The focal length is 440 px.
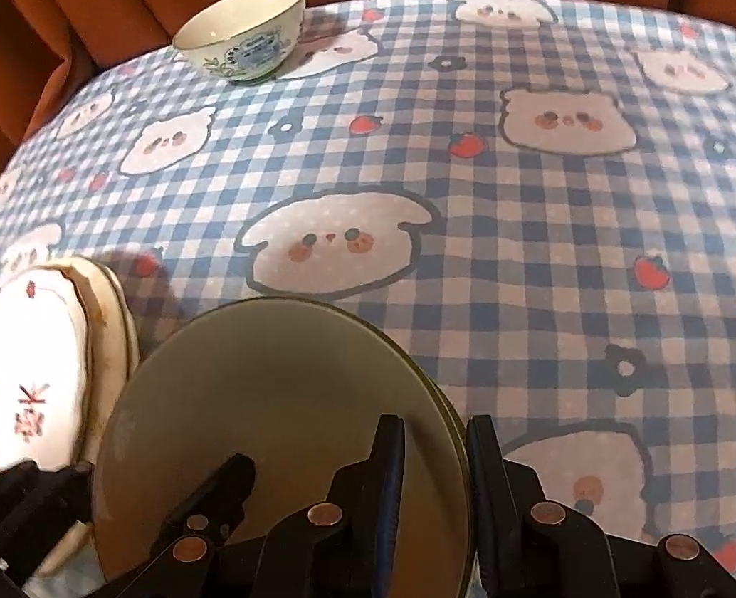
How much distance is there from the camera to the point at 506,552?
64mm

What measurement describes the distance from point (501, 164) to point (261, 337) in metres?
0.20

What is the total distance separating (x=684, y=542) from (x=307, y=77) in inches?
15.55

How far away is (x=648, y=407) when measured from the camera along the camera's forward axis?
17.5 centimetres

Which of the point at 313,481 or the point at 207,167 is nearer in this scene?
the point at 313,481

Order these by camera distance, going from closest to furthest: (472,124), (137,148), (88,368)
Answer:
(88,368), (472,124), (137,148)

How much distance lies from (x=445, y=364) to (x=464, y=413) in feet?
0.09

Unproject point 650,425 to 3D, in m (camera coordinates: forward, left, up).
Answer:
(0.171, -0.132, -0.060)

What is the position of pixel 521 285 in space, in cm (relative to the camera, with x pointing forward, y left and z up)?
(21.8, -7.9, 0.8)

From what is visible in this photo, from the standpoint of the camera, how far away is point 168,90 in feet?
1.32

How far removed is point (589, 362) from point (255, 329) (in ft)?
0.51

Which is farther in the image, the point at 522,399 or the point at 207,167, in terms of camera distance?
the point at 207,167

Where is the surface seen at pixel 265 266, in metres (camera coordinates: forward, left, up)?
(0.257, 0.061, 0.019)

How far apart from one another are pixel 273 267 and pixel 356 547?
0.20 metres

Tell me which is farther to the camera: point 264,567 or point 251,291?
point 251,291

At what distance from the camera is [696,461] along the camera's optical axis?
156 mm

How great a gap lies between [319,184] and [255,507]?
0.20 meters

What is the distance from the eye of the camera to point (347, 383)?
133 mm

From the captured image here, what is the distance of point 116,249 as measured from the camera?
0.30 metres

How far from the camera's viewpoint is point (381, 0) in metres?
0.39

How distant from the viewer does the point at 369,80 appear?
328 millimetres

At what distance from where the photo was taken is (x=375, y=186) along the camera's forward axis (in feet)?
0.88

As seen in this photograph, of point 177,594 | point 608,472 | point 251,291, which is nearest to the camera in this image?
point 177,594
